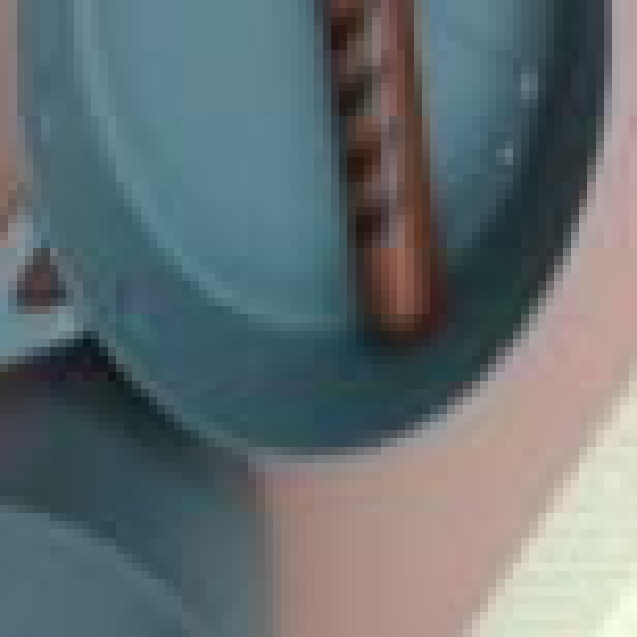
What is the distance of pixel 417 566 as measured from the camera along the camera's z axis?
33.8 cm

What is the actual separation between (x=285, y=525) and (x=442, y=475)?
0.173 feet

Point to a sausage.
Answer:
[359, 12]

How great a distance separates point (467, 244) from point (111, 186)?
0.112 m

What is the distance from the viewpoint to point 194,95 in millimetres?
301

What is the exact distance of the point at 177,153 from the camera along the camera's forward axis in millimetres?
306

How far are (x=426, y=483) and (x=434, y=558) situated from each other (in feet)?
0.068

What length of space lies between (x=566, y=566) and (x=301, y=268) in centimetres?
12.1

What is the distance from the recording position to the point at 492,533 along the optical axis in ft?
1.110

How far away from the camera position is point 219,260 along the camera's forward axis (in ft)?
1.034

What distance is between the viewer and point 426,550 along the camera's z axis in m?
0.337

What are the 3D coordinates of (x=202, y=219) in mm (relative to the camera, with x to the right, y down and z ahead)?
(-36, -23, 312)

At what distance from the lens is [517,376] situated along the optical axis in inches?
12.66

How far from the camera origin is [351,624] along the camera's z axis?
1.122ft

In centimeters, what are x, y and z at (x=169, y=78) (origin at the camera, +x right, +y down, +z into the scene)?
(-4.5, -5.4, 29.9)
